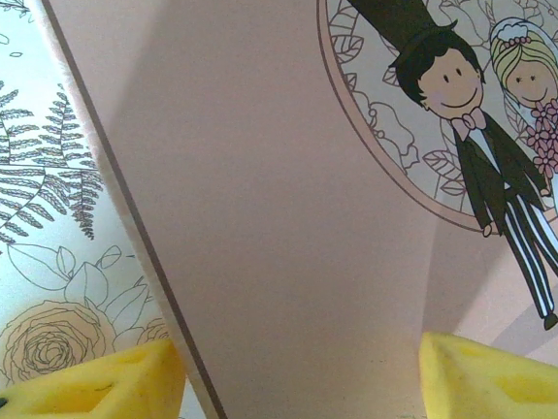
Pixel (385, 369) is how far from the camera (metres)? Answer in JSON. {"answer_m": 0.090}
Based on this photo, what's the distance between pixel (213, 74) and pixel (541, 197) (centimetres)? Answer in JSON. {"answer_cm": 10.3}
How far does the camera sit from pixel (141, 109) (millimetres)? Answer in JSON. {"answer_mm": 86}
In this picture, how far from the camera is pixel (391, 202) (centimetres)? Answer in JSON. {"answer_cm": 9.8}
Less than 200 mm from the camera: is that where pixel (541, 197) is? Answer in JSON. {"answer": true}
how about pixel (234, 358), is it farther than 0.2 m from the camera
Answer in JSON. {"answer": false}
